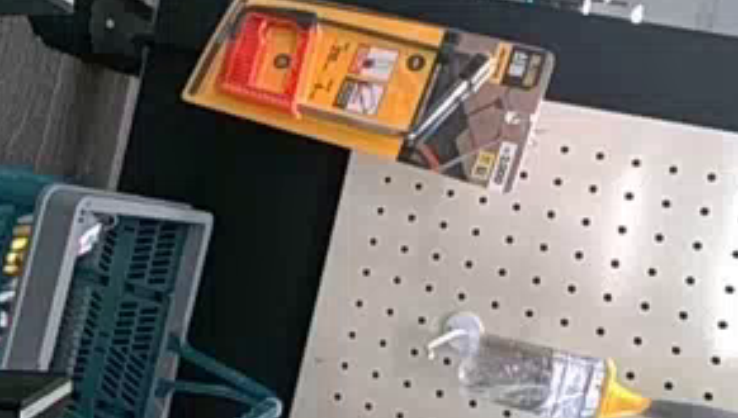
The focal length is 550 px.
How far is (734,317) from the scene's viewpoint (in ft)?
1.52

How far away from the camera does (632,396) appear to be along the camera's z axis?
38.4cm

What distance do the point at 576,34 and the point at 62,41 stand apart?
469 mm

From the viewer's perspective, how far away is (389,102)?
1.391 feet

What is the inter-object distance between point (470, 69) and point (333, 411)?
1.049 feet

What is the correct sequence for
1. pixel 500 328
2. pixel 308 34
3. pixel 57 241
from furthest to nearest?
1. pixel 500 328
2. pixel 308 34
3. pixel 57 241

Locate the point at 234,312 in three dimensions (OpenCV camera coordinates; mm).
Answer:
(-133, 103, 536)

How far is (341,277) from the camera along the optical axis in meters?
0.51

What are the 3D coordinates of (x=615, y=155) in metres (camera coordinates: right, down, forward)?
(0.208, -0.046, 0.481)

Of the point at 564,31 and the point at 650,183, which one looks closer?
the point at 650,183

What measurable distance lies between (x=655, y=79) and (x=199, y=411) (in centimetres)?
52.8

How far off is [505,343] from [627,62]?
290mm

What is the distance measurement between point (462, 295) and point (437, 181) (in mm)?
104

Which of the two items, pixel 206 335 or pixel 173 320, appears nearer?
pixel 173 320

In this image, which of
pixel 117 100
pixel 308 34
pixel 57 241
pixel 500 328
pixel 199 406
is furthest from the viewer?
pixel 117 100

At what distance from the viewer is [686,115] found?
0.50m

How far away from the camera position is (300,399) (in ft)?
1.65

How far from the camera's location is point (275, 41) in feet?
1.50

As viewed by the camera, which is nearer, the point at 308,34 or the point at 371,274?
the point at 308,34

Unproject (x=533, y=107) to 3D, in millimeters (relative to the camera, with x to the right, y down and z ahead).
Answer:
(120, -75, 412)

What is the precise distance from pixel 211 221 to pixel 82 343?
0.17 m

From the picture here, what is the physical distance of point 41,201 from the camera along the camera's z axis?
32.7 centimetres

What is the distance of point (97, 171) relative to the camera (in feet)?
1.84
